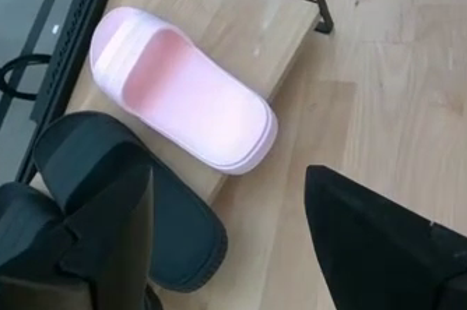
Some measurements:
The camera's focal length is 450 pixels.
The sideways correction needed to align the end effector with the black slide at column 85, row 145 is 10.2cm to the left.
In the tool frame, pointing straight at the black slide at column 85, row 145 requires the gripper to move down.
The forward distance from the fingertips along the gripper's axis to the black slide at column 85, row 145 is 27.5cm.
